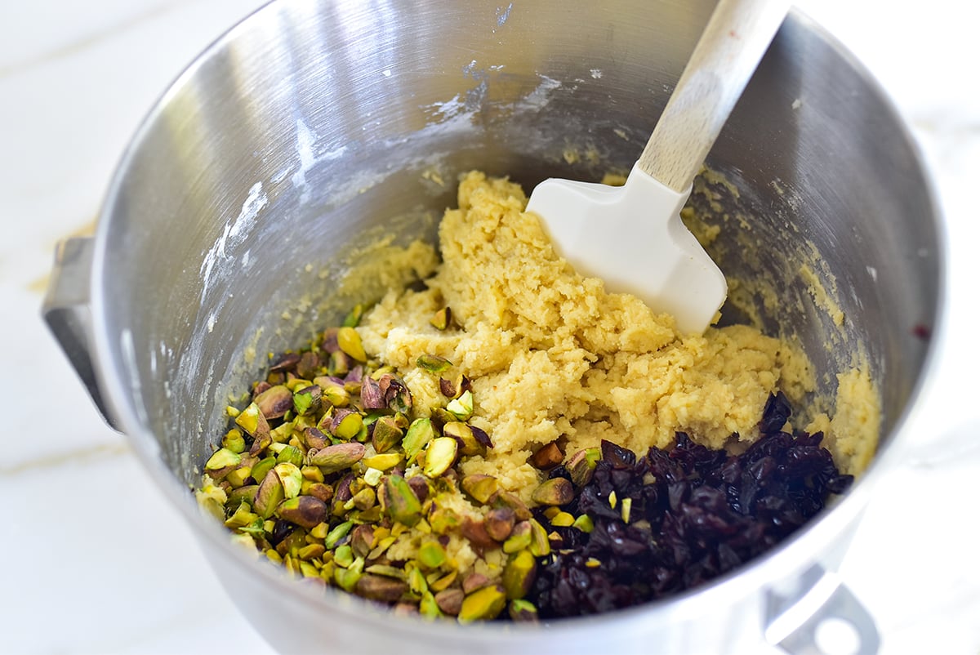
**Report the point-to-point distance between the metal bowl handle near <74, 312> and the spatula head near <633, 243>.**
~157 millimeters

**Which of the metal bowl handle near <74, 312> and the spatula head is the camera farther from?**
The spatula head sits farther back.

